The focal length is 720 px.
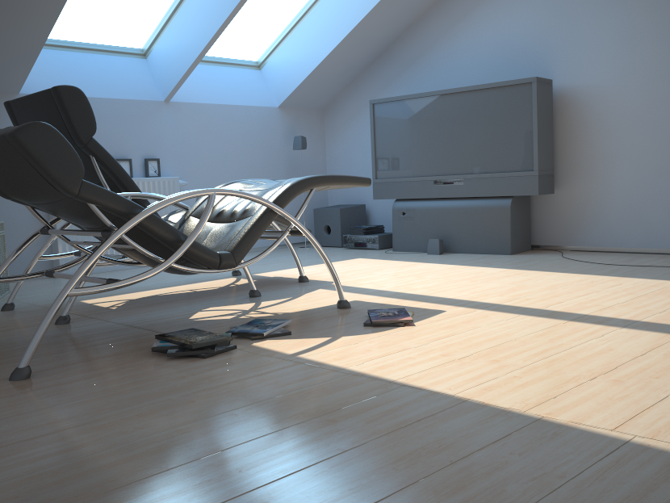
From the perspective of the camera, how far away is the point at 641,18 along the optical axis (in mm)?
5552

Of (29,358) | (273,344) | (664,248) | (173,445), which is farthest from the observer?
(664,248)

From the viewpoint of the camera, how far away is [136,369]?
270cm

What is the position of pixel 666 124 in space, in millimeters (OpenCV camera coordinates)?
(2527, -967, 5495)

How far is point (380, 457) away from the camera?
5.69ft

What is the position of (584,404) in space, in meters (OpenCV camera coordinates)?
(0.71, 0.44, 2.06)

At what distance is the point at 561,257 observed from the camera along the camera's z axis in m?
5.66

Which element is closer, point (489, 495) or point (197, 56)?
point (489, 495)

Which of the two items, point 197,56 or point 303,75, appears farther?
point 303,75

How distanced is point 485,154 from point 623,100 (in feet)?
3.78

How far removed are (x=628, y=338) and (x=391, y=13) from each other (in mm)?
4722

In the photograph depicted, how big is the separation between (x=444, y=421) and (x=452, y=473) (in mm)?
351

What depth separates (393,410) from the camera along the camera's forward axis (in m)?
2.08

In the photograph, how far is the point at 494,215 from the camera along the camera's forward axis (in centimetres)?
610

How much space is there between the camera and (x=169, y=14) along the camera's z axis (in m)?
6.39

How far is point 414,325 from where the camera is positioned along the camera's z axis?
10.8 ft

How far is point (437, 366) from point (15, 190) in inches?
75.7

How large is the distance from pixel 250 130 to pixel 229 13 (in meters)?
1.69

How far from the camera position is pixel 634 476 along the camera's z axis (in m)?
1.56

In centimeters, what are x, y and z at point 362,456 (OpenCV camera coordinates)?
(7, 50, 174)

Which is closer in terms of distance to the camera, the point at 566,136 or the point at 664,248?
the point at 664,248

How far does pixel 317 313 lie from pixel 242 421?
1674mm

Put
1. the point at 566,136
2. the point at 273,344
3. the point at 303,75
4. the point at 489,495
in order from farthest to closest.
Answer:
the point at 303,75, the point at 566,136, the point at 273,344, the point at 489,495
